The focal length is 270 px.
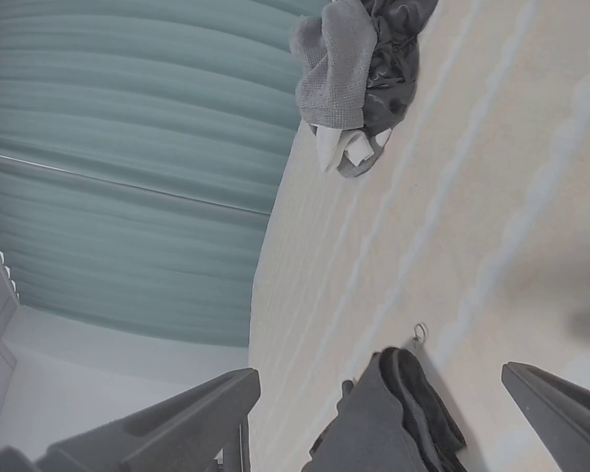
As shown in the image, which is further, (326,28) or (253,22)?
(253,22)

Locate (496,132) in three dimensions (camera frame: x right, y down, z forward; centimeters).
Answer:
(12.7, -7.0, 13.5)

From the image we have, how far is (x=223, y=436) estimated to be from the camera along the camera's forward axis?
0.238 ft

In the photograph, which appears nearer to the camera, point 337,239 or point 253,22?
point 337,239

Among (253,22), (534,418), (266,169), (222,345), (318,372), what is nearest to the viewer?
(534,418)

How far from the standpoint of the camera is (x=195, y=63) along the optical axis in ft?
4.304

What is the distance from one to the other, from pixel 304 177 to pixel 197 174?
1.160m

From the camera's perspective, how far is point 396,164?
0.853ft

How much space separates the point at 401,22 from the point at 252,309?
1.447m

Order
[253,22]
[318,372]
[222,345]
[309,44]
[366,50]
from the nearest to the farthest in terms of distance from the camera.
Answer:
1. [366,50]
2. [309,44]
3. [318,372]
4. [253,22]
5. [222,345]

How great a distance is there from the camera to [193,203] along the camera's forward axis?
1.805 metres

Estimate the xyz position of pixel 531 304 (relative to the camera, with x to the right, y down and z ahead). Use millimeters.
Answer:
(115, 36, 97)

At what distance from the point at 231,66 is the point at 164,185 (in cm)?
84.1

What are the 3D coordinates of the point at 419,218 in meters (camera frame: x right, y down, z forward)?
(0.103, -0.015, 0.207)

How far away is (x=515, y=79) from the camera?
0.396ft

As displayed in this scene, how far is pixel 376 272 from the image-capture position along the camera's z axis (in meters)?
0.261

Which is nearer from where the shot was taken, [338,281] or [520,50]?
[520,50]

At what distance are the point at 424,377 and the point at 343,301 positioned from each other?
0.566 ft

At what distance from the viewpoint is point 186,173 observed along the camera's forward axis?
1.683 m

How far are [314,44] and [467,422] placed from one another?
0.392 meters

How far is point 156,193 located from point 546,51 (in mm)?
1973

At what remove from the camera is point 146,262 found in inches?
81.59

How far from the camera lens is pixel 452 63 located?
0.625ft
